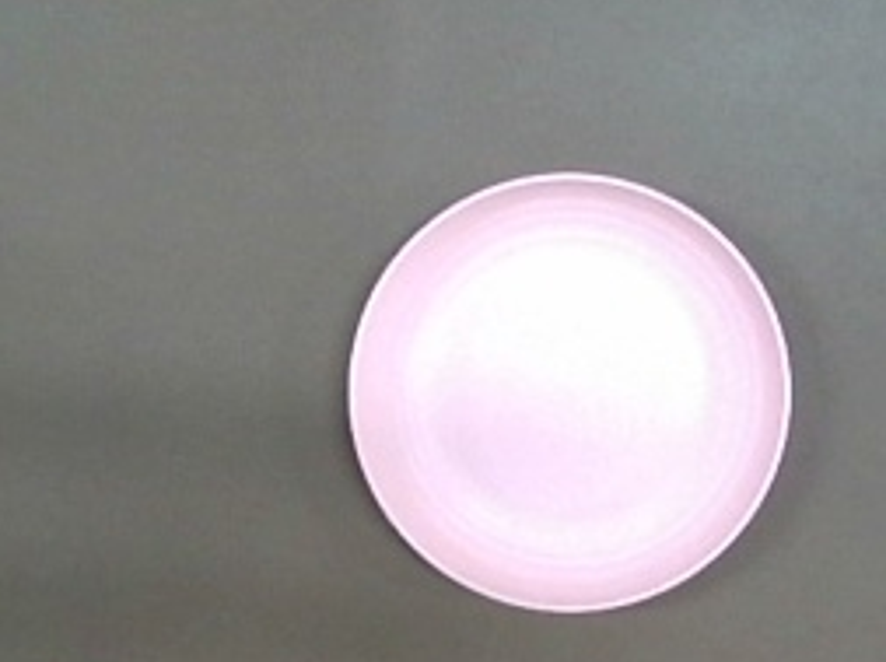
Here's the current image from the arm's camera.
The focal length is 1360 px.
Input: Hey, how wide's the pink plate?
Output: 19.6 cm.
